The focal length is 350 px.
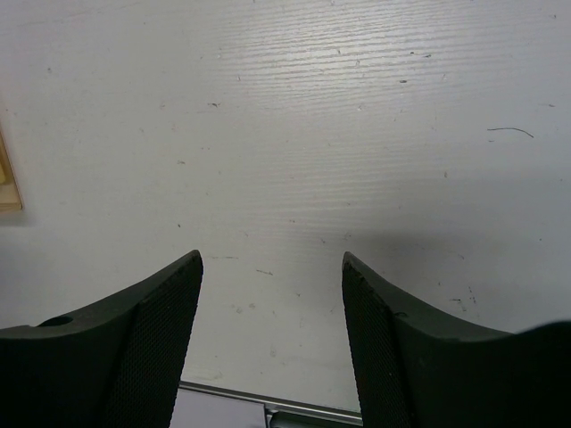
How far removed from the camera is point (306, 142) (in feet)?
0.921

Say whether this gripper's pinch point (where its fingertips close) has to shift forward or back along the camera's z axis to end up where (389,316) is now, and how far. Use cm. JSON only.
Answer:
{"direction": "back", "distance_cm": 6.8}

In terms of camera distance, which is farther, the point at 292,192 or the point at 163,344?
the point at 292,192

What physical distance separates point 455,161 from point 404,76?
72 mm

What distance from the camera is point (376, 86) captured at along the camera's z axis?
0.254m

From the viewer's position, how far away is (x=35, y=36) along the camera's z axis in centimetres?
32.9

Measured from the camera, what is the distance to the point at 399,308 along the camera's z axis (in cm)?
8.6

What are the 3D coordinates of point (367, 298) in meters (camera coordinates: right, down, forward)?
(0.024, 0.023, 0.102)

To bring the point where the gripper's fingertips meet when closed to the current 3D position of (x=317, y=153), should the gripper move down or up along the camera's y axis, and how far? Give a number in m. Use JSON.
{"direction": "up", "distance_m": 0.069}

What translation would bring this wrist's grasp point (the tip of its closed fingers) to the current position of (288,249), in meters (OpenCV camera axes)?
(0.009, 0.010, 0.163)

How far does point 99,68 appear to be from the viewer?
0.318m

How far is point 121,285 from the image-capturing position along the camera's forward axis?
0.385 m

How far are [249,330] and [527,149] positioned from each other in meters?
0.281

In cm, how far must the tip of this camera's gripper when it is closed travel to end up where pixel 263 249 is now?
17.1

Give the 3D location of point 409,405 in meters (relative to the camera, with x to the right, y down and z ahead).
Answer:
(0.025, 0.037, 0.070)

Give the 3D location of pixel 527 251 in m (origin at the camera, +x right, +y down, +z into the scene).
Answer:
(0.178, 0.023, 0.255)

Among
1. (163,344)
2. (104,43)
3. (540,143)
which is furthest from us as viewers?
(104,43)

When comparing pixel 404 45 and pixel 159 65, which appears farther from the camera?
pixel 159 65

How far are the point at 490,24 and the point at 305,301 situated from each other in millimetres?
252

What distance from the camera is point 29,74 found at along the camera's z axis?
343mm

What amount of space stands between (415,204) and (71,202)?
34.7 cm

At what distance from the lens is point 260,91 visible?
0.280m

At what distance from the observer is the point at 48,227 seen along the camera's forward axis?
39.5cm

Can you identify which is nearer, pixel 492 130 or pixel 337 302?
pixel 492 130

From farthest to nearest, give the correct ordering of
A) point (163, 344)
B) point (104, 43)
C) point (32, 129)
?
point (32, 129) → point (104, 43) → point (163, 344)

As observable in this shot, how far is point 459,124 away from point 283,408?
1.046 ft
